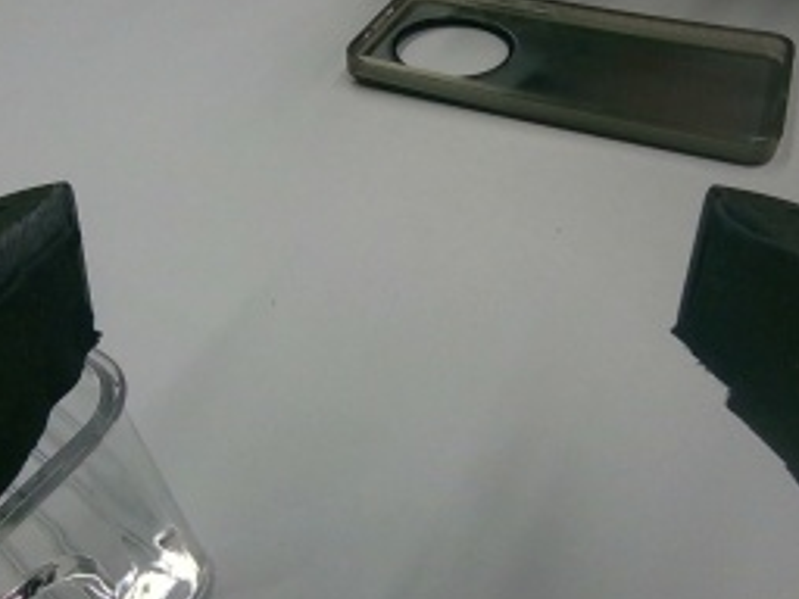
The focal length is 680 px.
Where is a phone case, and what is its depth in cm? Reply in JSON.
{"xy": [616, 70], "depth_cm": 28.2}
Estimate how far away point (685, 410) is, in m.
0.170
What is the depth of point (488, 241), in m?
0.219
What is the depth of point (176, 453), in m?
0.174
